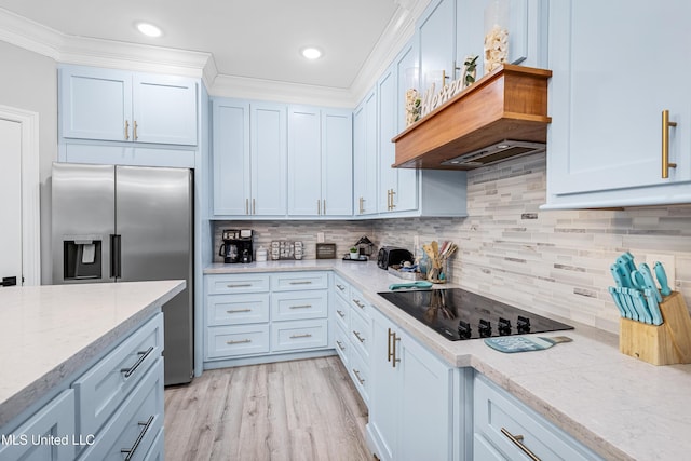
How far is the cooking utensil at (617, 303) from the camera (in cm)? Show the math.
Opposite edges: (611, 286), (626, 317)
Real size ≈ 10.0 cm
Size in the image = √((626 − 611)² + (317 − 286)²) = 34 px
Focal length ≈ 320 px
Distance from the camera = focal length × real size / size in the image = 320 × 10.0 / 34 = 94.1 cm
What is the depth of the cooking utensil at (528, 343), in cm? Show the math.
Opposite edges: (488, 346), (572, 340)
Real size ≈ 26.9 cm
Size in the image = √((572 − 488)² + (346 − 340)²) = 84 px
Distance from the camera = focal length × real size / size in the image = 320 × 26.9 / 84 = 102.5 cm
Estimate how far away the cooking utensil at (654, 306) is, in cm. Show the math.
Opposite edges: (649, 288), (660, 325)
Real size ≈ 10.1 cm
Size in the image = √((660 − 649)² + (325 − 288)²) = 39 px
Distance from the camera = focal length × real size / size in the image = 320 × 10.1 / 39 = 82.9 cm
